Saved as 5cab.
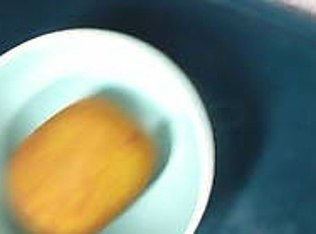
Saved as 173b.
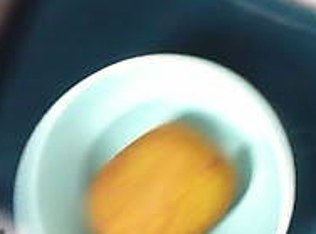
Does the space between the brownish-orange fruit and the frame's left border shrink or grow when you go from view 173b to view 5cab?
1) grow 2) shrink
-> 2
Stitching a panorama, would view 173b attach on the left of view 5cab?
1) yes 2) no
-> 1
